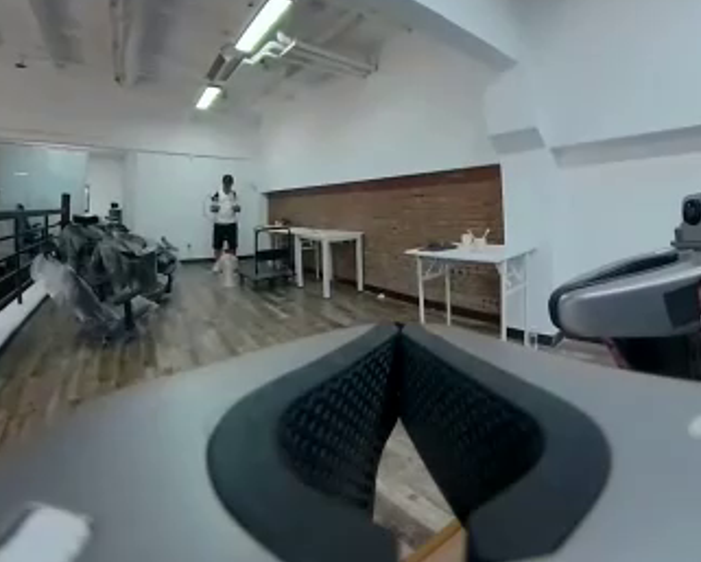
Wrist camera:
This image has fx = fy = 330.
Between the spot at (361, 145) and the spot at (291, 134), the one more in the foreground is the spot at (361, 145).
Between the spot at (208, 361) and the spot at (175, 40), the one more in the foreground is the spot at (208, 361).
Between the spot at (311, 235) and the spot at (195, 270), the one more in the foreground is the spot at (311, 235).
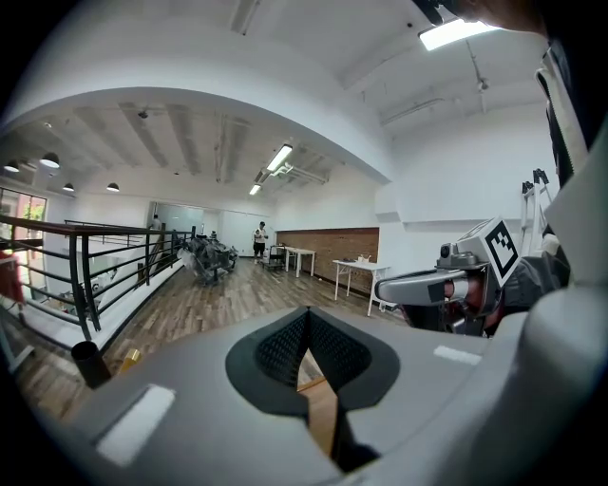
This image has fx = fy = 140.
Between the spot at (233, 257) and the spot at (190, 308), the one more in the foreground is the spot at (190, 308).
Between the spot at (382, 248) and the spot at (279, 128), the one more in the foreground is the spot at (279, 128).
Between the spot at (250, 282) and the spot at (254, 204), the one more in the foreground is the spot at (250, 282).
